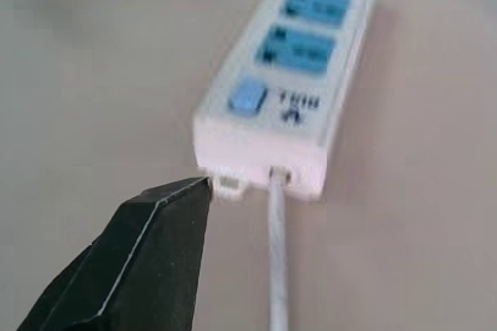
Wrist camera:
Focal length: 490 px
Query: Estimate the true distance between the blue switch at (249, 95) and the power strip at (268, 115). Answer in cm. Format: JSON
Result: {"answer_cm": 1.3}
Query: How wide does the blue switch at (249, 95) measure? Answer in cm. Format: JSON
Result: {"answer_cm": 1.4}
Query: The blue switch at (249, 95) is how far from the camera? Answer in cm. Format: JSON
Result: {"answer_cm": 21.2}
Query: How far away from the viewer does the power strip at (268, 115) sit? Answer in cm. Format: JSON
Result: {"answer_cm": 20.9}
